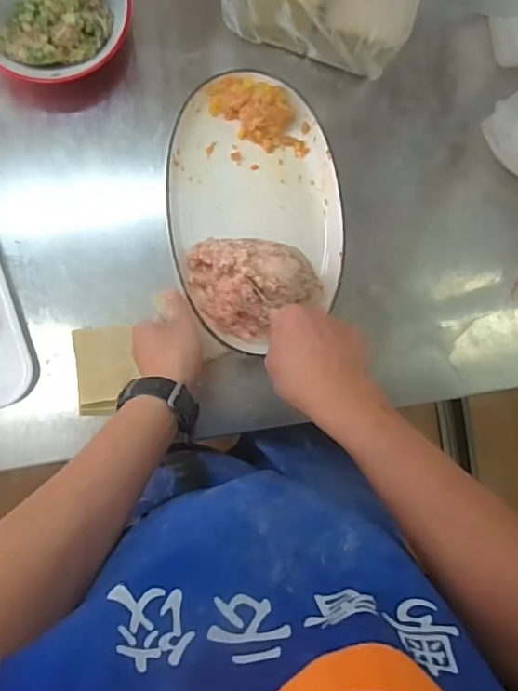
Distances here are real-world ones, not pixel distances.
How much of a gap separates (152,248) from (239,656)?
0.457 m

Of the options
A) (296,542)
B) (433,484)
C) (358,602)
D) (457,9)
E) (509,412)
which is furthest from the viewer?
(509,412)

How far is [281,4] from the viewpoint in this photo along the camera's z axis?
572mm

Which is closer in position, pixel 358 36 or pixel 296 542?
pixel 296 542

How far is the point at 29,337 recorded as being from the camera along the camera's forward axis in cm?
60.4

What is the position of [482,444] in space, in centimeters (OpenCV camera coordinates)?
(67.6, 30.0, 173.5)

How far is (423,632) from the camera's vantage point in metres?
0.309

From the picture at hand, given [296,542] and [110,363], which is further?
[110,363]

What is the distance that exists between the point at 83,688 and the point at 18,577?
125 millimetres

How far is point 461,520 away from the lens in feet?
1.208

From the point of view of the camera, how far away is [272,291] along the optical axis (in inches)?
22.15

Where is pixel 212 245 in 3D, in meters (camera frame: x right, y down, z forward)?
(-0.052, -0.108, 0.592)

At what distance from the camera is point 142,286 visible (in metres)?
0.631

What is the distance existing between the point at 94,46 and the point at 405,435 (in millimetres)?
500

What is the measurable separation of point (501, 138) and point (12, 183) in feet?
1.875

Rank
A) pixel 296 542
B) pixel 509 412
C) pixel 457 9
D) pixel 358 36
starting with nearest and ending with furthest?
pixel 296 542
pixel 358 36
pixel 457 9
pixel 509 412

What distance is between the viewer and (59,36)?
0.538 meters

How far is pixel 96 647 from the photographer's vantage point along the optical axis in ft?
0.844

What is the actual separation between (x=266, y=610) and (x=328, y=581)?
0.046 metres

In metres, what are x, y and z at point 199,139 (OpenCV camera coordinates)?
(-0.070, -0.235, 0.622)

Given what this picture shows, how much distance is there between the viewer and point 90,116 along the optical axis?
62.6cm

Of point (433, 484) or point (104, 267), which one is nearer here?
point (433, 484)

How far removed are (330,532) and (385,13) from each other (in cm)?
50.6
